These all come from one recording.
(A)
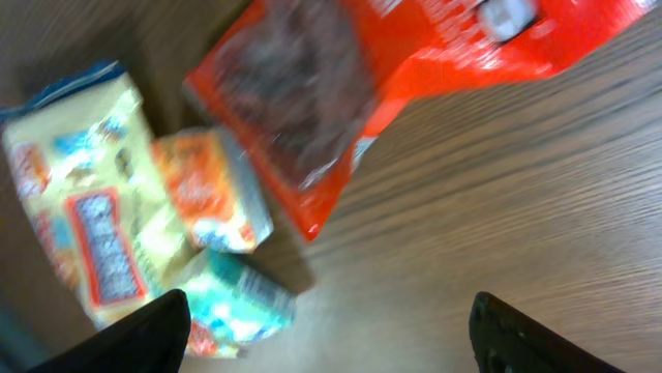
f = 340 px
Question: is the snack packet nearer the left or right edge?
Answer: left

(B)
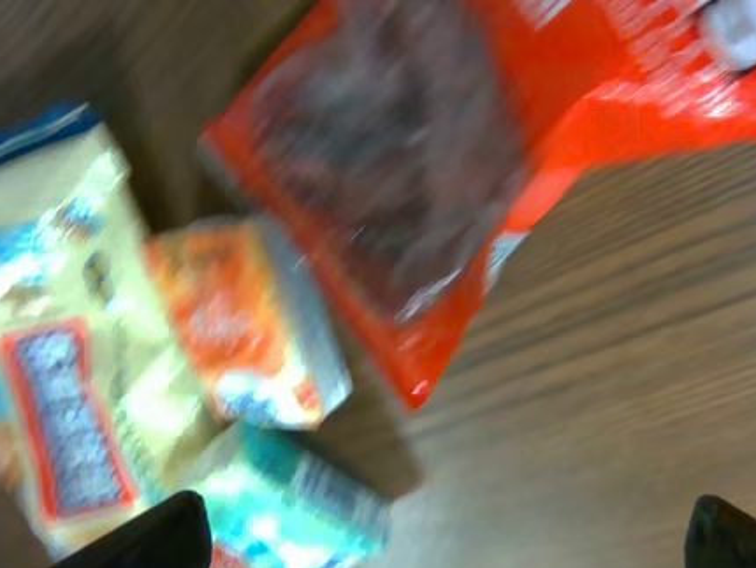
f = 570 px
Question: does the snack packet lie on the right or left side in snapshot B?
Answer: left

